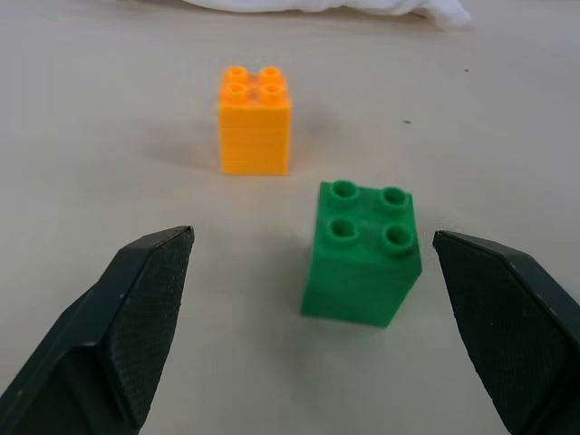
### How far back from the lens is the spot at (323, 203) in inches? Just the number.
4.6

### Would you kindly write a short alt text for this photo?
Two toy bricks, one orange and one green, sit on a pale surface in view of a dark gripper.

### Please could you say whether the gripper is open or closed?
Open

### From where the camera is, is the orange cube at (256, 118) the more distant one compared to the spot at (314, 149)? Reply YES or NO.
NO

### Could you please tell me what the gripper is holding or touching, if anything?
Nothing that can be seen

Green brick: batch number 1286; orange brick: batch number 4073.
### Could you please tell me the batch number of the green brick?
1286

